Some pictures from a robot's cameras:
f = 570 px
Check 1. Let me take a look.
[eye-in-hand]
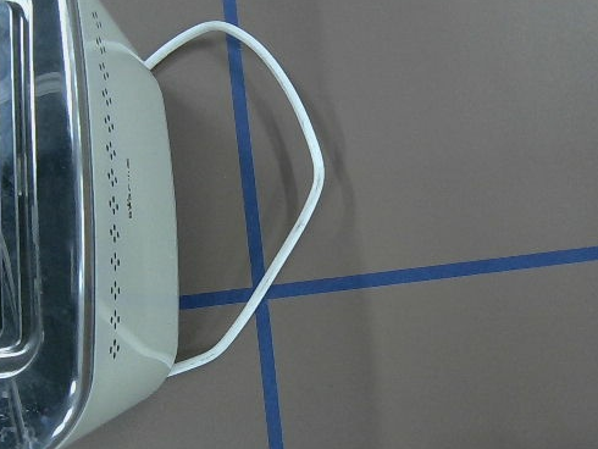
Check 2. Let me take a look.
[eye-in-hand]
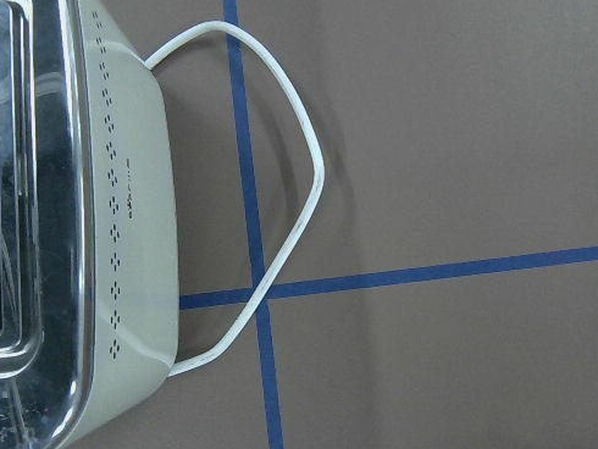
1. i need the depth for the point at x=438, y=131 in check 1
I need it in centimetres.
41.6
